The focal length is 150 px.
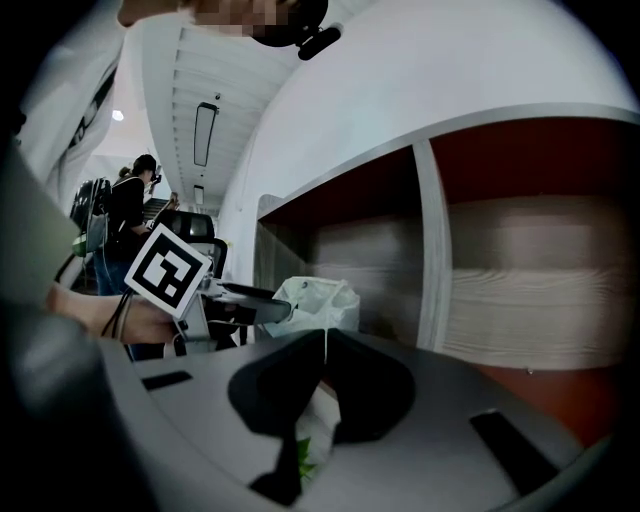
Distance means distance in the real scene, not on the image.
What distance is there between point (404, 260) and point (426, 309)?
0.15 m

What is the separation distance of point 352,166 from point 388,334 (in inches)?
9.39

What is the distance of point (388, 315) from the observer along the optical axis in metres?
0.22

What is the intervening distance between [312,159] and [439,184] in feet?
1.41

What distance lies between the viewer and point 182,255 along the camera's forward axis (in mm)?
113

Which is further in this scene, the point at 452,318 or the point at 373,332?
the point at 373,332

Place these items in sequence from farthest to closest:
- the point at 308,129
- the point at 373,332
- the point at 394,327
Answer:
the point at 308,129 → the point at 373,332 → the point at 394,327

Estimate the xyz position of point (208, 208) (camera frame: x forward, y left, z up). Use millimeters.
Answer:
(3840, 3483, 1448)

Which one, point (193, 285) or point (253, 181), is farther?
point (253, 181)

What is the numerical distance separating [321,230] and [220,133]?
2.41 metres

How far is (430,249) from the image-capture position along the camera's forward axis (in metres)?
0.07

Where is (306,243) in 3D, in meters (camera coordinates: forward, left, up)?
(0.381, 0.042, 0.032)

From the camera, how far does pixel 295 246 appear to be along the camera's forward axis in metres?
0.36

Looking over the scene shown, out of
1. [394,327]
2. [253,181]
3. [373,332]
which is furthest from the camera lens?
[253,181]

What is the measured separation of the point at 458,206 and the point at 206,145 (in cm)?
232.0

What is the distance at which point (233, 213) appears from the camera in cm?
147.3

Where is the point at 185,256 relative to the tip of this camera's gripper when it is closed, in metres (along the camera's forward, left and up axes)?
(0.008, 0.124, 0.053)

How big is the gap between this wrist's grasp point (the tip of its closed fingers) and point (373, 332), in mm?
177

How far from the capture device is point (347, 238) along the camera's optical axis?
0.29m

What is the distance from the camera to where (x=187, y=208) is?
11.841 feet

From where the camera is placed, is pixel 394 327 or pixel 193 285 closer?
pixel 193 285

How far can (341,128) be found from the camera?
323mm

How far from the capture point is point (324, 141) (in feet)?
1.22

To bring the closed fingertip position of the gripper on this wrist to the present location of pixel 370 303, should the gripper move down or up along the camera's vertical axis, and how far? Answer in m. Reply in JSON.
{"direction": "down", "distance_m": 0.028}

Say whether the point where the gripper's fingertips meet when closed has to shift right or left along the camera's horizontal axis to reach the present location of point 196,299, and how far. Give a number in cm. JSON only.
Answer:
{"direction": "left", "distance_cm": 11.2}

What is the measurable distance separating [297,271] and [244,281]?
69.0 cm

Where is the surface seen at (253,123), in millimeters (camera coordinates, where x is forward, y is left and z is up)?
(1417, 863, 1647)
